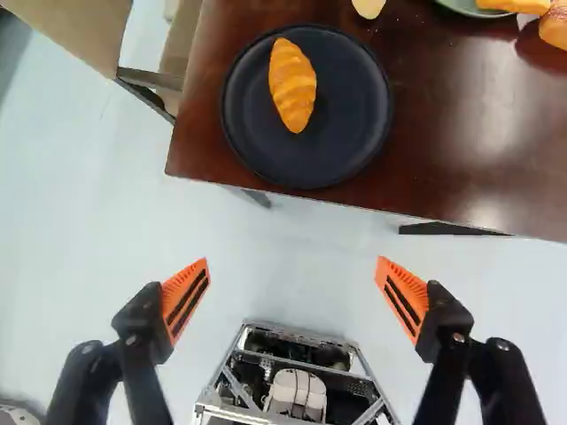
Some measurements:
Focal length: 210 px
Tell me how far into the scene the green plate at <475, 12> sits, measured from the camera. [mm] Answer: 326 millimeters
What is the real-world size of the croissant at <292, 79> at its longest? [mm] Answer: 123 millimeters
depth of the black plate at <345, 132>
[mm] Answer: 323 millimeters
